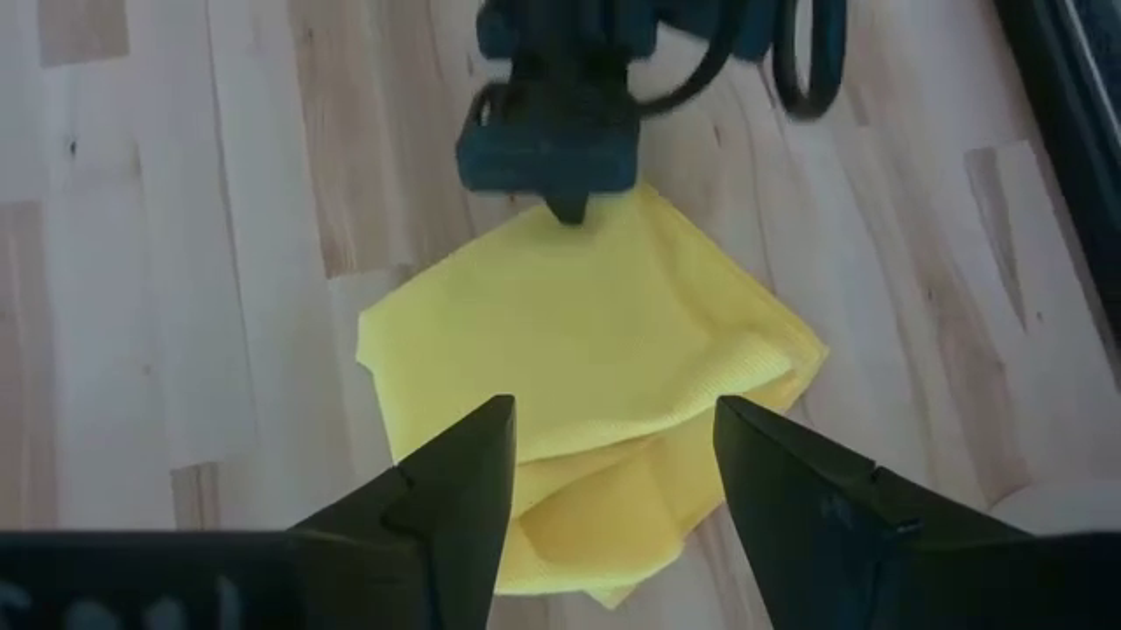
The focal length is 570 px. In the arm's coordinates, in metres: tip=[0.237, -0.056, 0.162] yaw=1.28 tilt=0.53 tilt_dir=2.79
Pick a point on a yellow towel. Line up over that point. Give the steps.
Yellow towel: pixel (601, 317)
Spot straight below the gripper: (576, 416)
Offset right in the image ≈ 0.013 m
Offset up in the image ≈ 0.047 m
Image right, in the arm's axes = (cos(yaw), sin(yaw)) = (cos(1.28), sin(1.28)) = (0.287, 0.958)
Image up, in the arm's axes = (-sin(yaw), cos(yaw)) = (-0.958, 0.287)
Move = offset right × image right + offset up × image up = 0.013 × (0.287, 0.958) + 0.047 × (-0.958, 0.287) = (-0.041, 0.026) m
Target = tip + move = (0.237, -0.056) + (-0.041, 0.026) = (0.196, -0.030) m
Distance to move = √((-0.041)² + 0.026²) = 0.049 m
Lined up to begin with (within 0.02 m)? 0.049 ≥ 0.02, so no
